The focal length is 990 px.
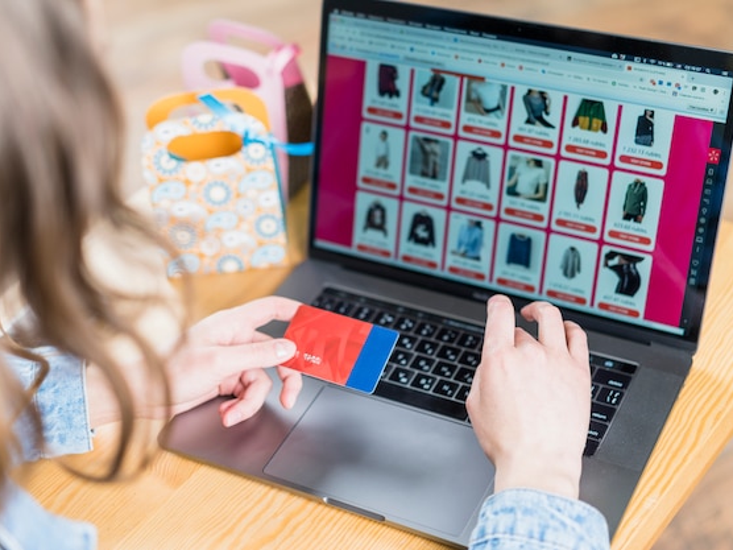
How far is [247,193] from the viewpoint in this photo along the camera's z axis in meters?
1.16

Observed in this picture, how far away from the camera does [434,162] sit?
3.63 ft

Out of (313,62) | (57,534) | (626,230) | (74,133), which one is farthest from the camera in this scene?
(313,62)

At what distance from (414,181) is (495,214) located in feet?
0.33

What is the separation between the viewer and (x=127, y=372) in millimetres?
956

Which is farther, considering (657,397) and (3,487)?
(657,397)

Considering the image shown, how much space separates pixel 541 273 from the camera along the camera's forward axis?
1096mm

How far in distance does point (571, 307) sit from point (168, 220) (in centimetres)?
47

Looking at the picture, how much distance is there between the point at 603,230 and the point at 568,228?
4cm

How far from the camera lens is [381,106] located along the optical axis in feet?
3.63

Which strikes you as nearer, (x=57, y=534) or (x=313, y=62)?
(x=57, y=534)

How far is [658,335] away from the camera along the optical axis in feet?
3.45

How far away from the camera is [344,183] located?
45.5 inches

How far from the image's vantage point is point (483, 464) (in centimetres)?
91

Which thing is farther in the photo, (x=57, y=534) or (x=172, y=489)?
(x=172, y=489)

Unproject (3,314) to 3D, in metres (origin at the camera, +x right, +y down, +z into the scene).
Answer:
(-0.42, 0.05, 1.13)

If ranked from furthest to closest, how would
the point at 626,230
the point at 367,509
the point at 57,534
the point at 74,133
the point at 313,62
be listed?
the point at 313,62 > the point at 626,230 > the point at 367,509 > the point at 57,534 > the point at 74,133

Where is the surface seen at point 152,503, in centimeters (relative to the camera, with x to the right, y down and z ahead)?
(-20, 21, 90)

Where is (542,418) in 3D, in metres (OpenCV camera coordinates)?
(0.15, 0.12, 0.85)

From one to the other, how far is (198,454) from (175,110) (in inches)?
18.7

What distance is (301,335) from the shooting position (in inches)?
39.1

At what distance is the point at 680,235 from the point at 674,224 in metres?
0.01

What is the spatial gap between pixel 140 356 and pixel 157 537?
230mm
